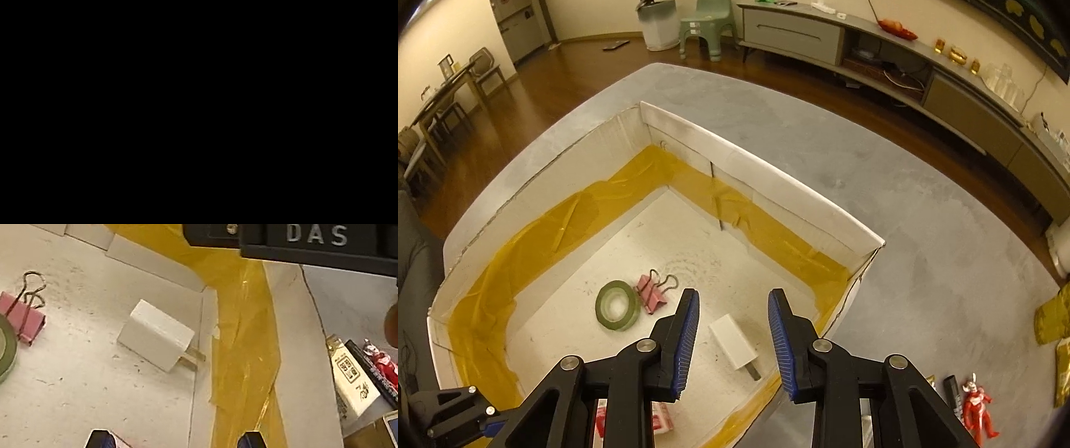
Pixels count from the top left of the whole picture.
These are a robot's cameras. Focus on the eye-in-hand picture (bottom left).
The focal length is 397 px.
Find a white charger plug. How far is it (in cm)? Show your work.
Pixel: (155, 334)
Endpoints: (128, 319), (184, 354)
Span in pixels = sqrt((184 - 128)**2 + (354 - 319)**2) = 66 px
Actual span ~ 4.2 cm
Depth = focal length * actual span / span in pixels = 397 * 4.2 / 66 = 25.3 cm
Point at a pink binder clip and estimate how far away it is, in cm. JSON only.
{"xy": [23, 315], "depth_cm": 23.2}
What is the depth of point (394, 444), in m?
0.263
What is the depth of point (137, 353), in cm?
26.9
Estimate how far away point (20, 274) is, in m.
0.264
